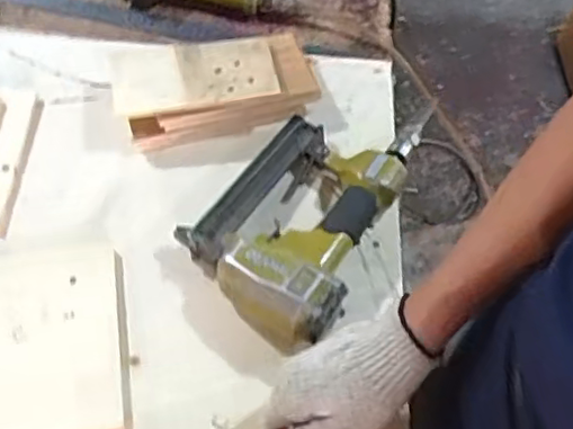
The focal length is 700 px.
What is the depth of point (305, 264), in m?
0.643
